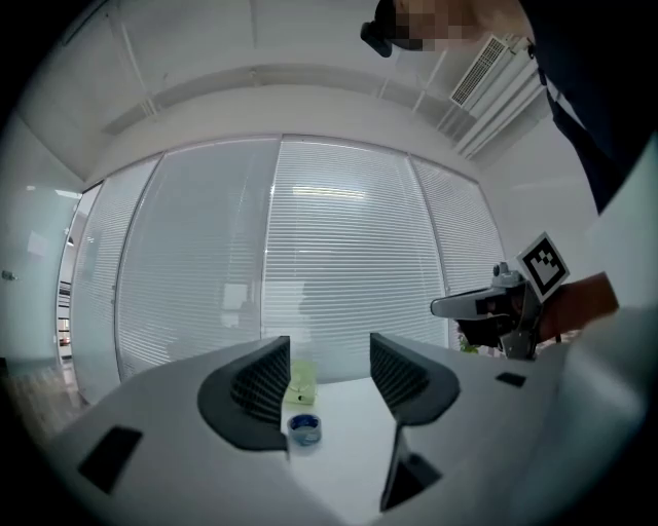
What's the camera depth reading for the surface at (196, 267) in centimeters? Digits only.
52.4
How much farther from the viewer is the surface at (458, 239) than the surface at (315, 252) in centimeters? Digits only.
16.7
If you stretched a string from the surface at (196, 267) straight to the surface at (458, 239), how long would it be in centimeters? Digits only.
140.3
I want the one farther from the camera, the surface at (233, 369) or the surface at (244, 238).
surface at (244, 238)
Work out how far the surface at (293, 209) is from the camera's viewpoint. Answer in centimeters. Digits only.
67.2
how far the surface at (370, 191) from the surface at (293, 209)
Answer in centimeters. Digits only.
42.0
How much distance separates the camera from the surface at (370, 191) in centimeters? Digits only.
77.0
